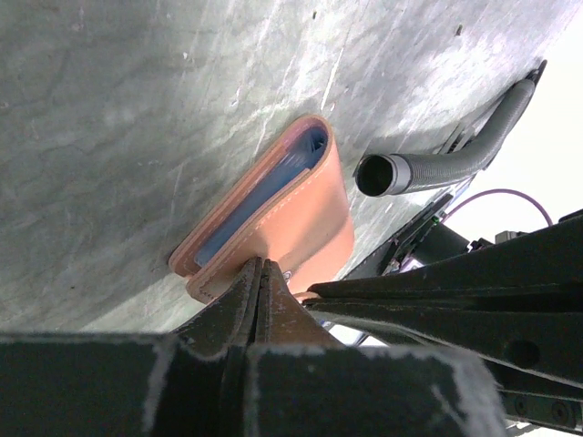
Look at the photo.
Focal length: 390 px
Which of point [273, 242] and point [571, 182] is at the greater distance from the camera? point [571, 182]
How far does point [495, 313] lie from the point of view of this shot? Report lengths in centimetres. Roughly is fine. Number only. 12
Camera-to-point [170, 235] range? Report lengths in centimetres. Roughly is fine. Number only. 13
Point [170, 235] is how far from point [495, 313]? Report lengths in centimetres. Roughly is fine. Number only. 10
